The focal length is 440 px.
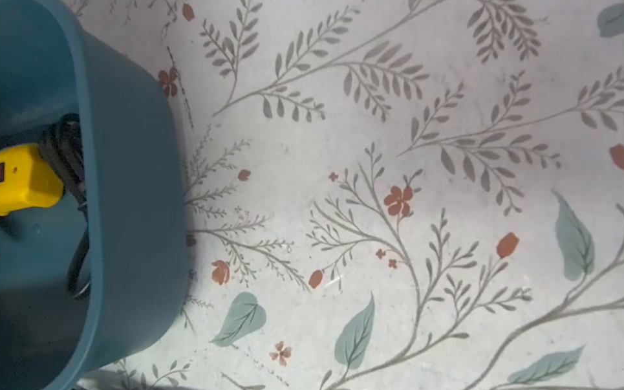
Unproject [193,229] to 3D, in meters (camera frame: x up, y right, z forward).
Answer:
(-0.018, -0.061, 0.234)

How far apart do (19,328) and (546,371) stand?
29.8cm

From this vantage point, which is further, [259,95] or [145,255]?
[259,95]

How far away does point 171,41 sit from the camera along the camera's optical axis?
0.829 feet

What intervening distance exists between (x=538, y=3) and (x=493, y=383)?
0.144 metres

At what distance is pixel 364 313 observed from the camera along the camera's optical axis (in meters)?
0.190

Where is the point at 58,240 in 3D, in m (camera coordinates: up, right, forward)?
(-0.027, -0.151, 0.274)

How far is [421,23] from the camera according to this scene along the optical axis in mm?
195

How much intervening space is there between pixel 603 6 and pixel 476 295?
0.115m

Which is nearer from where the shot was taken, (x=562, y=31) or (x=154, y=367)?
(x=562, y=31)

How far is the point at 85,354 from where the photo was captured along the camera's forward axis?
167 millimetres

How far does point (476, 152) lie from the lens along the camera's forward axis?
17.8cm

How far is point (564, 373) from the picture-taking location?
0.507 ft

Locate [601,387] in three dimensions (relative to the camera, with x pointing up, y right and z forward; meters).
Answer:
(-0.068, 0.109, 0.149)

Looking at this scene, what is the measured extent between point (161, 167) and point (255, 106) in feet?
0.176

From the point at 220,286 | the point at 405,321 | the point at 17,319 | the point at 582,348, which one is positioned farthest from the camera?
the point at 17,319

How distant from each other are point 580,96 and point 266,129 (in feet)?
0.455

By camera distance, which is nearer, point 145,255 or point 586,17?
point 586,17

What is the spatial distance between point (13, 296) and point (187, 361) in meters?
0.137

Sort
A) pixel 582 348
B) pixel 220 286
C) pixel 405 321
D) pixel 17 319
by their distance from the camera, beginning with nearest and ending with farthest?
pixel 582 348 → pixel 405 321 → pixel 220 286 → pixel 17 319

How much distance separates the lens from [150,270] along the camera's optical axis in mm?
198

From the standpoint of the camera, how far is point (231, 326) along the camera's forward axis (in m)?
0.218

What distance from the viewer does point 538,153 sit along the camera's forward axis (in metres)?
0.168
